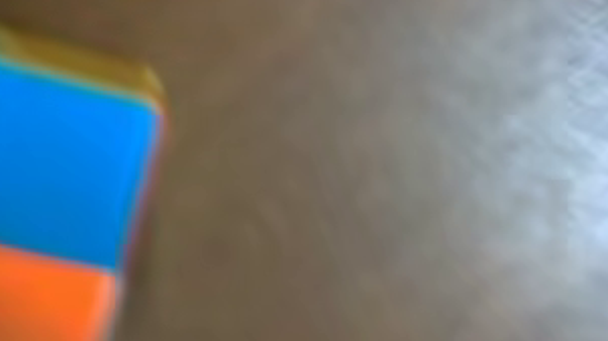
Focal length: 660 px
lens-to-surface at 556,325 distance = 16.9 cm
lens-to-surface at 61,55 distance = 12.5 cm
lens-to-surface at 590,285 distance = 16.8 cm
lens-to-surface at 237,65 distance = 13.6 cm
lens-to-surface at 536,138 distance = 15.5 cm
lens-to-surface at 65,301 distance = 8.7 cm
